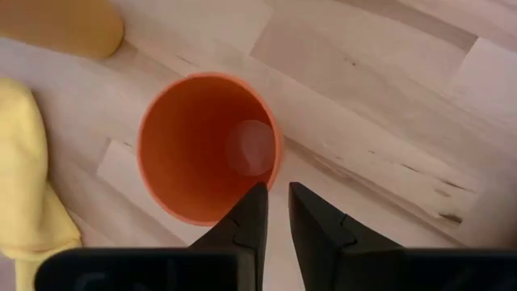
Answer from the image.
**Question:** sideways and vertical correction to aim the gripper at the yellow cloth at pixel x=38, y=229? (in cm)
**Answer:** left by 21.9 centimetres, down by 10.6 centimetres

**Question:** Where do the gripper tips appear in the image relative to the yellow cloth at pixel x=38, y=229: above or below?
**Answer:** above

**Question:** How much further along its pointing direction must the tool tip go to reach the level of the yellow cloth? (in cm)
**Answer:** about 10.9 centimetres

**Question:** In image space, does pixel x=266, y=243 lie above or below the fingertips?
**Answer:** below

